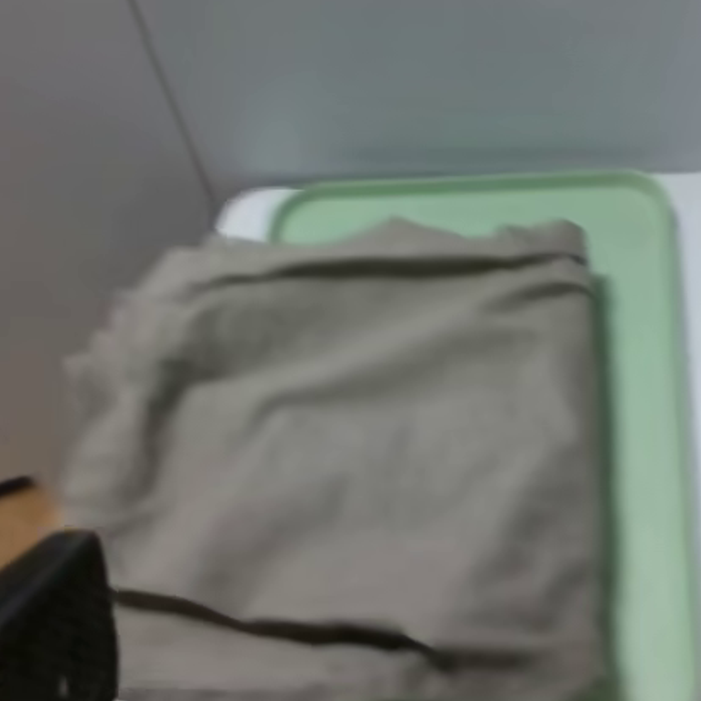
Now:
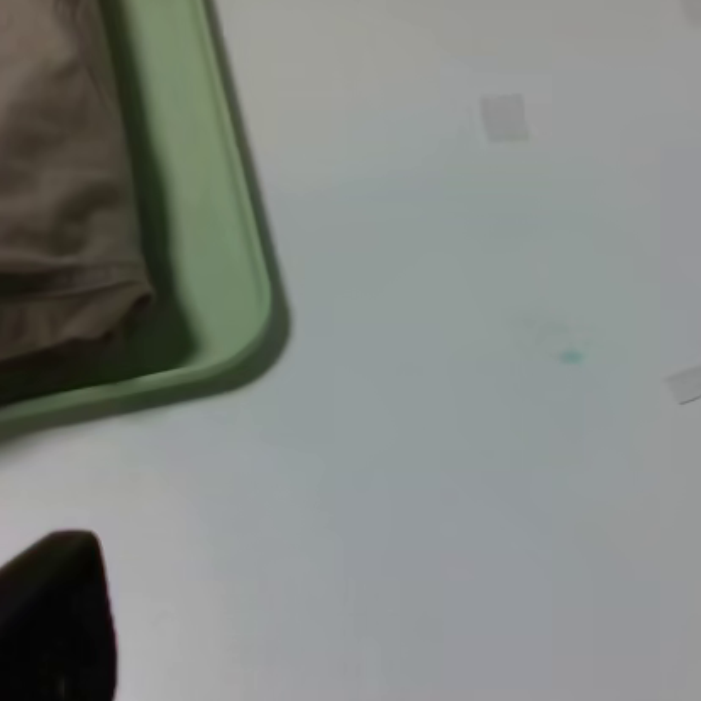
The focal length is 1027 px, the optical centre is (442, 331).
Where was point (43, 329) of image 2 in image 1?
[515, 694]
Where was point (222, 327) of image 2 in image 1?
[649, 698]
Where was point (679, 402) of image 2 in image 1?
out of view
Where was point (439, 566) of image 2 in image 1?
out of view
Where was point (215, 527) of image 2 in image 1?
out of view
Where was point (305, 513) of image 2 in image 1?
out of view
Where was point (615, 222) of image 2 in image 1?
out of view
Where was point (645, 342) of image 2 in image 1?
out of view
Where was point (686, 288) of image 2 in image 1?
out of view
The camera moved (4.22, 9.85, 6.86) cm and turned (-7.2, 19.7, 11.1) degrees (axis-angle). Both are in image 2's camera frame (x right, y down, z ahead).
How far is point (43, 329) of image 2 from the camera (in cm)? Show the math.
In image 1: (515, 694)
Lens distortion: small
Corrected for the turn = (515, 694) rotated by (7.2, -19.7, -11.1) degrees = (217, 575)
Parallax in y = 575 - 329 = 246 px
Pixels from centre = 575 - 331 = 244 px
Depth = (focal length * move down - pixels from centre * move ahead) / parallax = (1027 * 9.85 - 244 * 6.86) / 246 = (10115.95 - 1673.84) / 246 = 8442.11 / 246 = 34.3 cm
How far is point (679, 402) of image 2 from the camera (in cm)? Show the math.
In image 1: out of view, so can't triangulate
Depth ~ 40.8 cm
